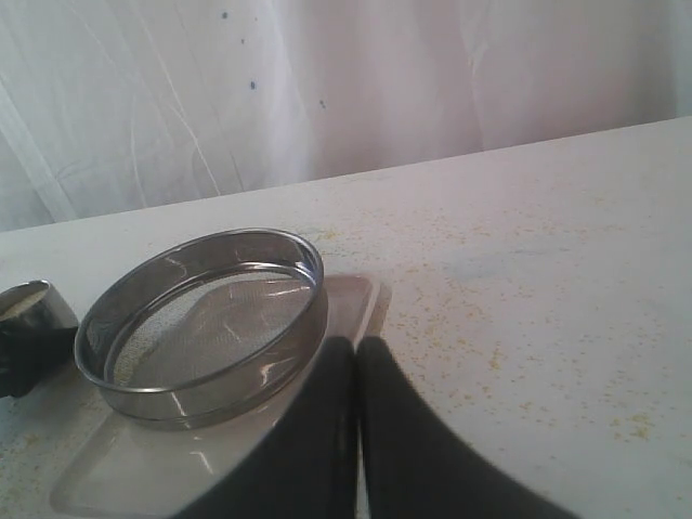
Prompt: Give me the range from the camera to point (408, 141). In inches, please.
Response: 32.1 inches.

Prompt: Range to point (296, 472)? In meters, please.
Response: 0.070 meters.

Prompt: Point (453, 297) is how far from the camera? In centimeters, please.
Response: 45.3 centimeters.

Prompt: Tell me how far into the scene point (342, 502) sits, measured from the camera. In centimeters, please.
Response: 6.5 centimeters.

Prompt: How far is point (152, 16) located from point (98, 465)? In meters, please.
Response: 0.673 meters.

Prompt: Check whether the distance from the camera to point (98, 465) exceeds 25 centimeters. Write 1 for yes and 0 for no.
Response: 1

